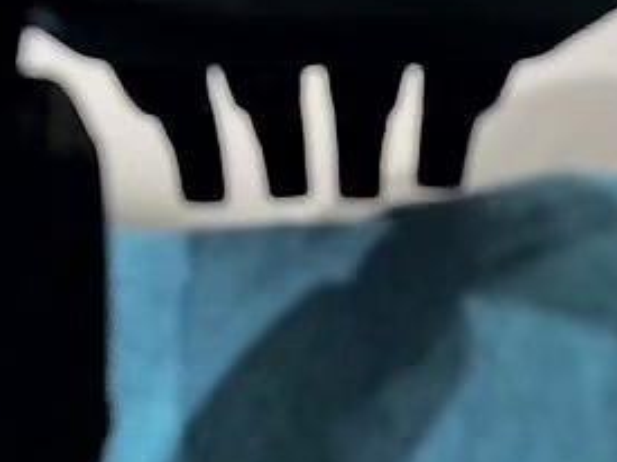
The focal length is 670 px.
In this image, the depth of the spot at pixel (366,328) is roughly 10.1 cm.
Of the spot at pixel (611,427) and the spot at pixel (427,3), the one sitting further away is the spot at pixel (611,427).
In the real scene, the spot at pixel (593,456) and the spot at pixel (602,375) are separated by 1.1 cm, point to point.
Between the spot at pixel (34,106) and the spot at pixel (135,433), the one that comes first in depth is the spot at pixel (34,106).
